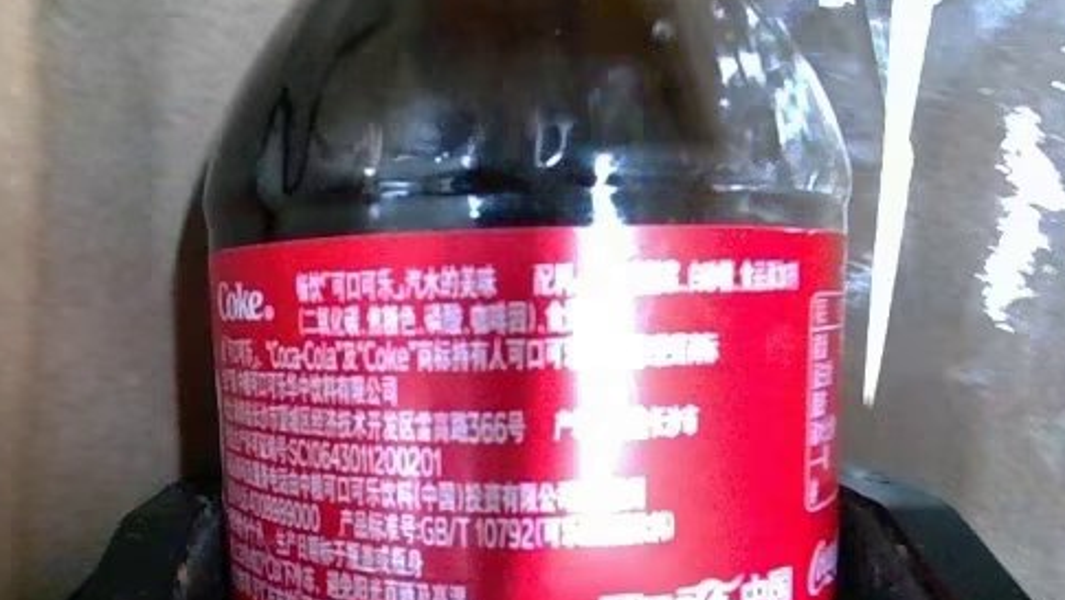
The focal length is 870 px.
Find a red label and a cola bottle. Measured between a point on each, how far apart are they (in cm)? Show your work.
Red label: pixel (523, 449), depth ≈ 6.1 cm
Cola bottle: pixel (528, 185), depth ≈ 6.1 cm
Offset across the image ≈ 1.9 cm
Depth offset = 6.1 − 6.1 = 0.0 cm
Distance = √(offset across the image² + depth offset²) = √(1.9² + 0.0²) = 1.9 cm
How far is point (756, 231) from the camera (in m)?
0.065
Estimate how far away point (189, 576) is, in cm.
7.1
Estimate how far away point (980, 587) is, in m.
0.067
